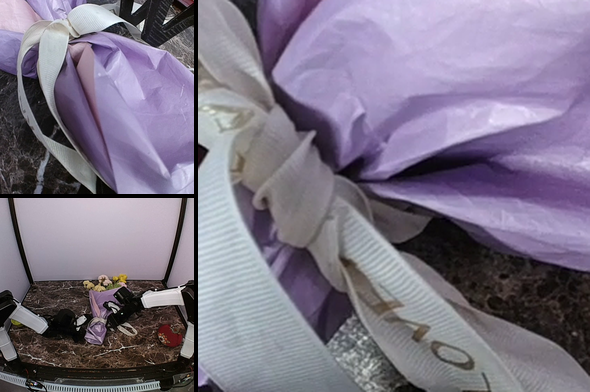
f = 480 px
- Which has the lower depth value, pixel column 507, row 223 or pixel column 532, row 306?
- pixel column 507, row 223
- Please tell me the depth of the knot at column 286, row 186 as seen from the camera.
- 0.076 metres
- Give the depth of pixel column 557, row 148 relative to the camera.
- 0.076 metres
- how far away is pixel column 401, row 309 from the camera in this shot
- 0.083 metres
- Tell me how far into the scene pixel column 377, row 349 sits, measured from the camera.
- 0.130 metres
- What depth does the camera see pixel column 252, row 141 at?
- 0.074 metres
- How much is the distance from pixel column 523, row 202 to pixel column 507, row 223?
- 0.004 metres
